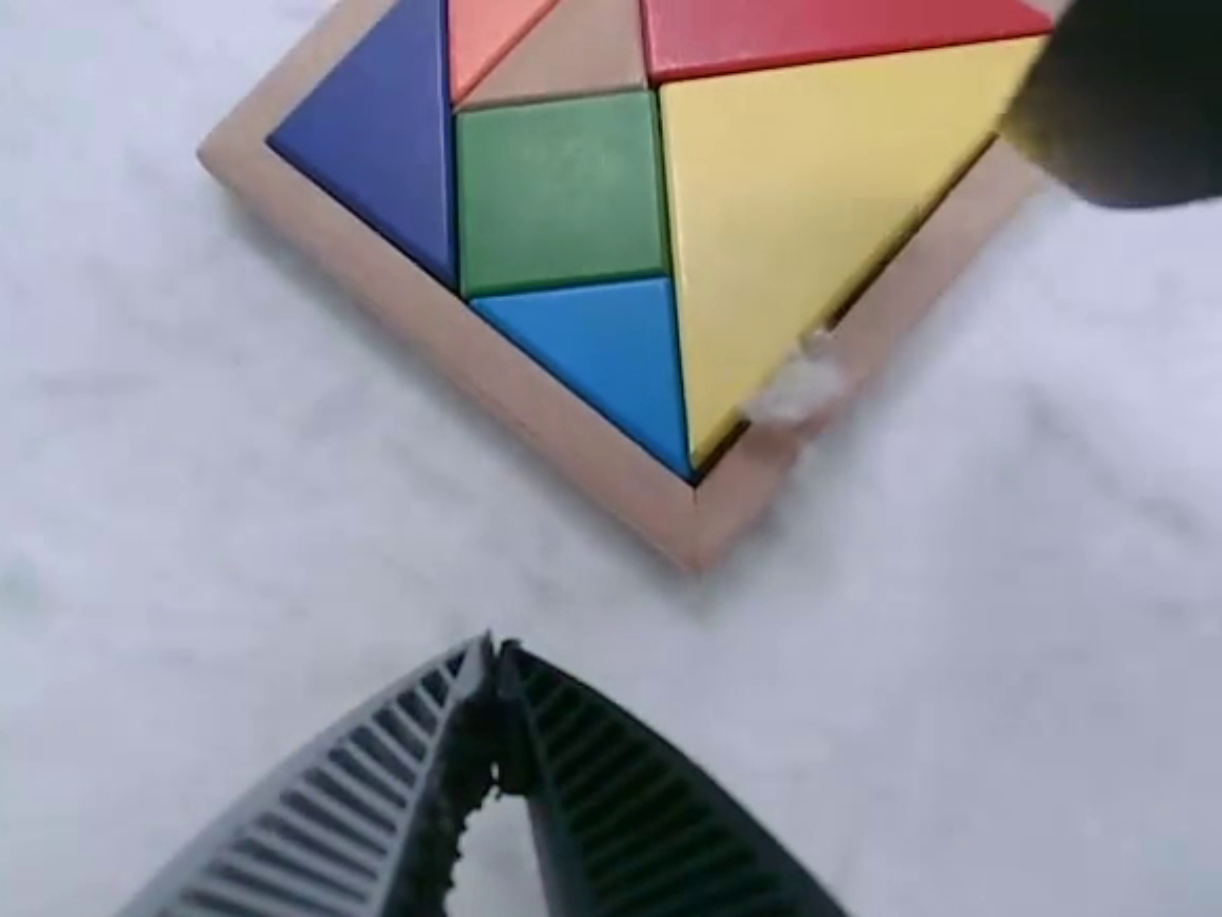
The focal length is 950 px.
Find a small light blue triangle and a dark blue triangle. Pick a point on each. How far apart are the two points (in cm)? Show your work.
Small light blue triangle: pixel (600, 343), depth: about 15.6 cm
Dark blue triangle: pixel (379, 123), depth: about 17.0 cm
Difference in the image plane: about 5.7 cm
Depth difference = 17.0 - 15.6 = 1.4 cm
Distance = sqrt(difference in the image plane^2 + depth difference^2) = sqrt(5.7^2 + 1.4^2) = 5.9 cm
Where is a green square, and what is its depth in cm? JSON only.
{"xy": [562, 188], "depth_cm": 16.2}
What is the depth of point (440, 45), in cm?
17.1
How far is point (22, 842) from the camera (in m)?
0.17
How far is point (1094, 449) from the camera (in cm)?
14.6
